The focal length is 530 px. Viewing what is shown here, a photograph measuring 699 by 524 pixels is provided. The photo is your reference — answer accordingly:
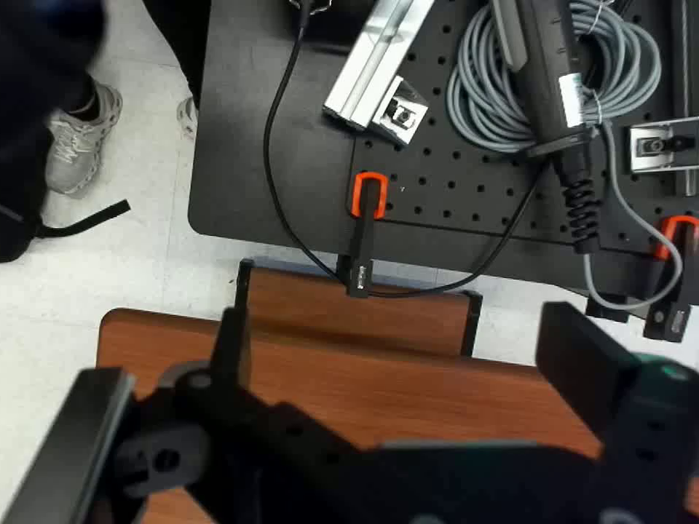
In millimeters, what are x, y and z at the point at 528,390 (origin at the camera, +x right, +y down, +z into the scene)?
(150, 109, 467)

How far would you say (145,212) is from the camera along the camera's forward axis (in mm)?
1261

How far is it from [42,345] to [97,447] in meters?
1.379

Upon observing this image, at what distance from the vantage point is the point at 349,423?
1.529ft

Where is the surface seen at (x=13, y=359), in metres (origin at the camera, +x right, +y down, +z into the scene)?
(-0.827, 0.240, 1.252)

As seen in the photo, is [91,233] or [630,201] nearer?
[630,201]

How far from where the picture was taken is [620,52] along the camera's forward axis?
1.415 feet

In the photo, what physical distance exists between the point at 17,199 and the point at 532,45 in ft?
3.752

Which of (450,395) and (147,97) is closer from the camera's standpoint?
(450,395)

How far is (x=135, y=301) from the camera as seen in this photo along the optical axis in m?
1.274

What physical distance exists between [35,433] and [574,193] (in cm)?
137.4

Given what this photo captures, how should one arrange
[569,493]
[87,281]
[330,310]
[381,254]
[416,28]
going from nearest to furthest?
1. [569,493]
2. [416,28]
3. [381,254]
4. [330,310]
5. [87,281]

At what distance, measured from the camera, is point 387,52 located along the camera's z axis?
418 millimetres

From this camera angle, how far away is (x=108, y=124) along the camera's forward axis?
1.200 metres

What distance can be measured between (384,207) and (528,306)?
910 millimetres

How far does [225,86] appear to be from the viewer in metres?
0.446

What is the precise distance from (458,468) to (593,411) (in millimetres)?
63

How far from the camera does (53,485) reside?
0.080 m

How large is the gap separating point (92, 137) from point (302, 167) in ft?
3.086

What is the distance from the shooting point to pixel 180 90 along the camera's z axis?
4.051 feet

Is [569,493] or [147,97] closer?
[569,493]

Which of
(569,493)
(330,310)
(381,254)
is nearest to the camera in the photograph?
(569,493)

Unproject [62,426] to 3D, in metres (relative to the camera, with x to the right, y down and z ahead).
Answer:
(-0.052, 0.030, 0.094)
